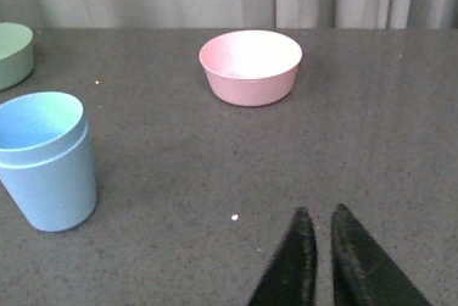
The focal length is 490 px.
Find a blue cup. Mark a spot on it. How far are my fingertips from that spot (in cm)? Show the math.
Where the fingertips would meet: pixel (318, 218), depth: about 10.0 cm
Blue cup: pixel (38, 155), depth: about 34.7 cm
Forward = object depth - fingertip depth = 34.7 - 10.0 = 24.7 cm
Right of the fingertips: about -18.2 cm
Down from the fingertips: about 1.0 cm
Straight-line distance = sqrt(forward^2 + right^2 + down^2) = sqrt(24.7^2 + (-18.2)^2 + 1.0^2) = 30.7 cm
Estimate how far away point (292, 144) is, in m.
0.500
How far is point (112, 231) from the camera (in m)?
0.401
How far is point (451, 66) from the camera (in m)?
0.646
